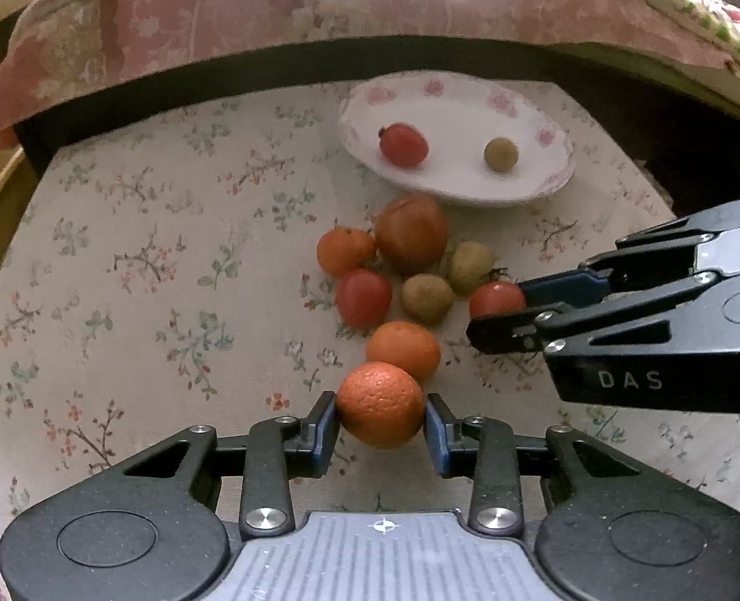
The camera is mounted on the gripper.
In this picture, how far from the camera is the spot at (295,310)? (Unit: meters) 0.213m.
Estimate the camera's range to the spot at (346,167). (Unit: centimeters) 28.2cm.
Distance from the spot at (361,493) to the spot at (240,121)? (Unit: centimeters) 31.3cm.
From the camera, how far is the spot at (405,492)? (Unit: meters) 0.162m.
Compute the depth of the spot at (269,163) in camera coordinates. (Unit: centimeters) 28.3cm.
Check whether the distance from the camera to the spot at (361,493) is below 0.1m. No.
